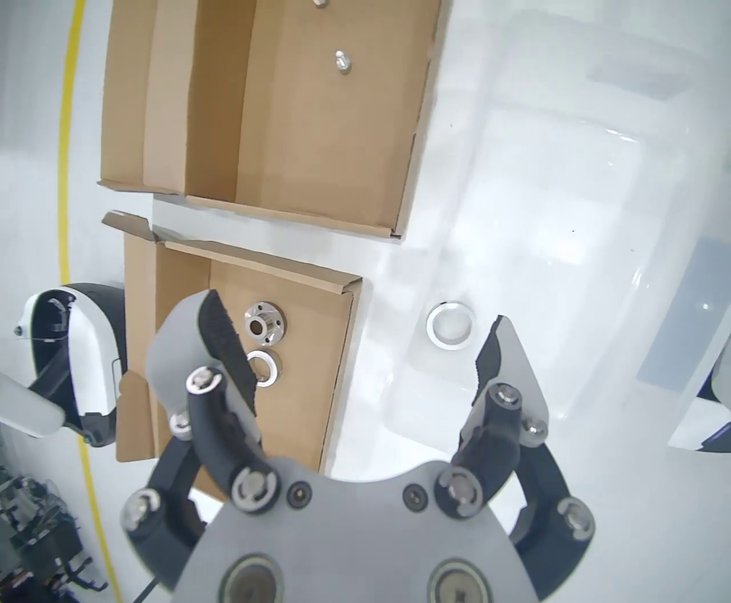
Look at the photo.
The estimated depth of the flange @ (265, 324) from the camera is 32.0 centimeters.
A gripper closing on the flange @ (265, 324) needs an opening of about 5.5 centimeters.
